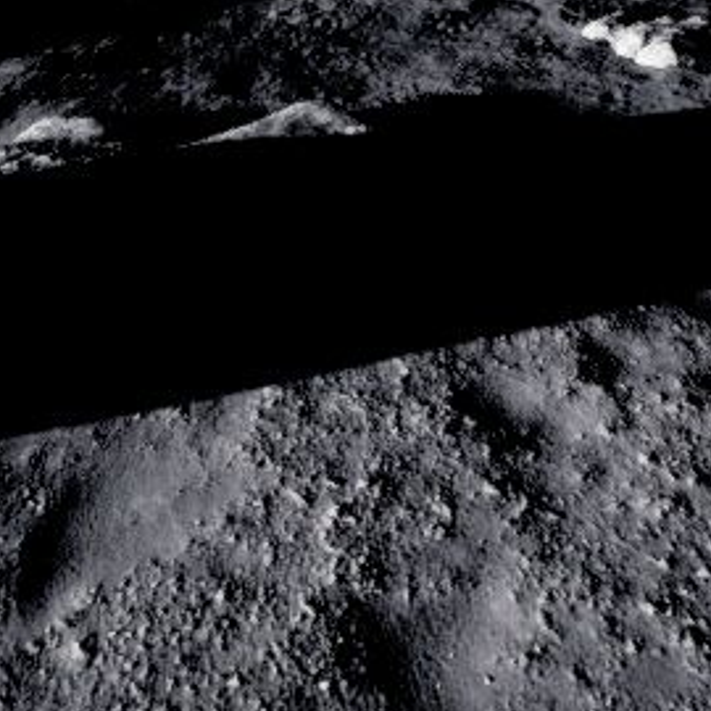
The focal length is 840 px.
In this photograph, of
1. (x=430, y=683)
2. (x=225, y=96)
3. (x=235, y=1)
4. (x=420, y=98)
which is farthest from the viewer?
(x=235, y=1)

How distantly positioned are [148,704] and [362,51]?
1254 centimetres

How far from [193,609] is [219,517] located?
744 millimetres

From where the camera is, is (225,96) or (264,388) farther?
(225,96)

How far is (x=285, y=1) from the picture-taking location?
61.6 feet

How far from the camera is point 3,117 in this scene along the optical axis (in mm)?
13868

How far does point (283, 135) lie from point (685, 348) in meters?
5.84

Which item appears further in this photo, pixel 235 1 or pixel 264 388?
pixel 235 1

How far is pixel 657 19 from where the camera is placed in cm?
1287

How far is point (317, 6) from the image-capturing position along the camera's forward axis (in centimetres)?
1805

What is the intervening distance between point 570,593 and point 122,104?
1156 centimetres

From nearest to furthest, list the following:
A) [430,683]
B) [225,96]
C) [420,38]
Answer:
[430,683] → [225,96] → [420,38]

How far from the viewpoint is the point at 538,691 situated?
4.27 meters

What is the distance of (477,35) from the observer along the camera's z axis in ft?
47.9

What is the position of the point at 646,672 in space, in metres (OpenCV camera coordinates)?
(1.54, 1.67, 4.23)

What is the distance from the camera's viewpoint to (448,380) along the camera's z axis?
6.53m

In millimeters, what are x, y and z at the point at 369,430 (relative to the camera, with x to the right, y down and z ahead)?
(138, 562, 6192)

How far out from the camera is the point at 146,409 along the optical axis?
269 inches

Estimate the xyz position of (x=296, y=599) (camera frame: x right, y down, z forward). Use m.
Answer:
(-0.33, 1.47, 5.05)

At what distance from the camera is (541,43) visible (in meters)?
13.5

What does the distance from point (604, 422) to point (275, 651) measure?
275 cm

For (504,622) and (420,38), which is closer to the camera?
(504,622)

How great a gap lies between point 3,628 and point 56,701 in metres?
0.74
